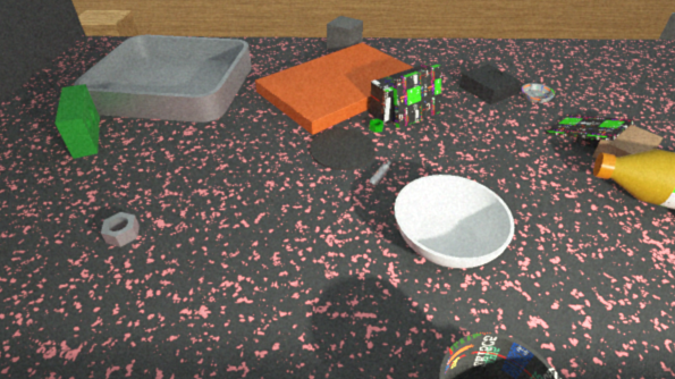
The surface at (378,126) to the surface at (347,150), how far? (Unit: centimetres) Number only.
6.7
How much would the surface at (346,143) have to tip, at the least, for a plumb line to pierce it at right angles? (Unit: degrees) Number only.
0
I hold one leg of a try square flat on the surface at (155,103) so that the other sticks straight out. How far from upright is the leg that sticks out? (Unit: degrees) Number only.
90
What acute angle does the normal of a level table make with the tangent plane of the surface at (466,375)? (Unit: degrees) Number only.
5
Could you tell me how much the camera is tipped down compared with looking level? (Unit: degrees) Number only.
44
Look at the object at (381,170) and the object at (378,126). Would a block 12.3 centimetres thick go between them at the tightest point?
No
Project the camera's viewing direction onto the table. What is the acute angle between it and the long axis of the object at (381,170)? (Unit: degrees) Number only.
31
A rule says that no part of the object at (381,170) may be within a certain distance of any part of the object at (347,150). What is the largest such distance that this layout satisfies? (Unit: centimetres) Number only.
2.1
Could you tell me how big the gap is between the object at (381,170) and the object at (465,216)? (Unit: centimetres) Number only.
5.7
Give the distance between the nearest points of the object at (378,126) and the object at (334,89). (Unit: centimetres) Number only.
3.5
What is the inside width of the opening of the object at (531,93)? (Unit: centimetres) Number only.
4.6
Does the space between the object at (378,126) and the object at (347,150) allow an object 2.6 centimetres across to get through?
No
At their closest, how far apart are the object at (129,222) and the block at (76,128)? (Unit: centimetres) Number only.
15.5
